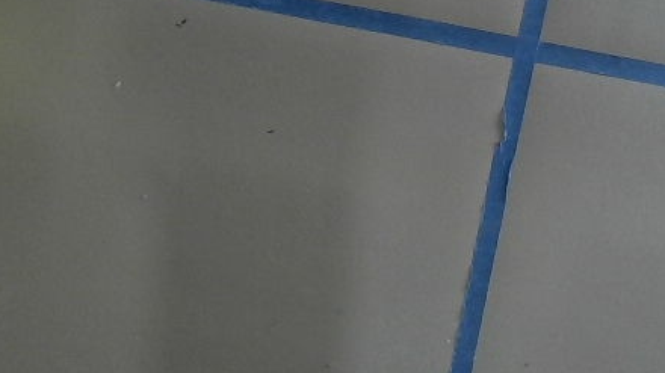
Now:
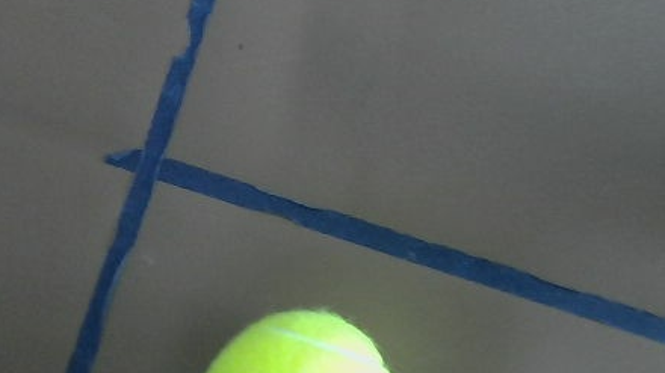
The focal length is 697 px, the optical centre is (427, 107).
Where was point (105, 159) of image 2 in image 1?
out of view
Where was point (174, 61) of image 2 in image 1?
out of view
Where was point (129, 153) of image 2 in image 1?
out of view
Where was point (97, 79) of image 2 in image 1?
out of view
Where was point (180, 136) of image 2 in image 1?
out of view
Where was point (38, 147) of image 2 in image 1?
out of view
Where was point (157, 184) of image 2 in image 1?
out of view
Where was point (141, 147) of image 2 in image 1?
out of view
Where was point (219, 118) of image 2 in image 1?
out of view
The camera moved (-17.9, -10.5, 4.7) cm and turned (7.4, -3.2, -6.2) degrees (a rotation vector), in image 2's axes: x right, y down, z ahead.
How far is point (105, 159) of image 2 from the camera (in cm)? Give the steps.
Same point in image 1: out of view, so can't triangulate
Depth by eye ≈ 31.0 cm
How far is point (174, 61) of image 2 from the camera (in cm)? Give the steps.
Same point in image 1: out of view, so can't triangulate
Depth by eye ≈ 31.0 cm
